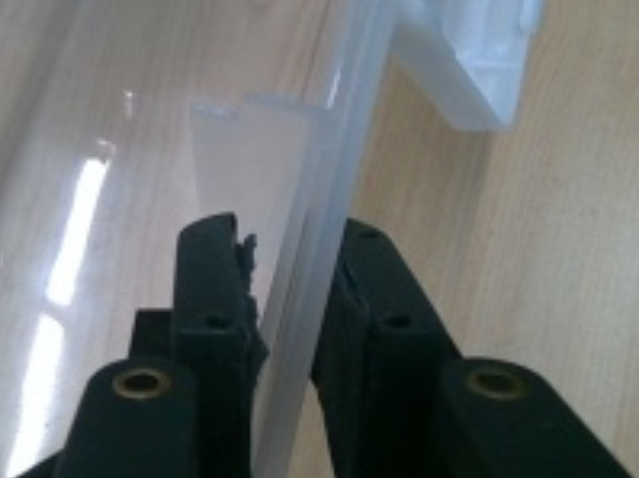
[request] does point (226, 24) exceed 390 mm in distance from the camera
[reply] No.
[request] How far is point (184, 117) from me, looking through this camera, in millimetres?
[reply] 187 mm.
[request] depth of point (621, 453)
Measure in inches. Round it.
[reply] 7 in.
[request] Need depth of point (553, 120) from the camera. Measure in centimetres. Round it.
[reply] 20 cm.
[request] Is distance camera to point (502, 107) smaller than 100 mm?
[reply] No.
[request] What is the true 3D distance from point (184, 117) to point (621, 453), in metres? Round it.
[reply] 0.14 m.
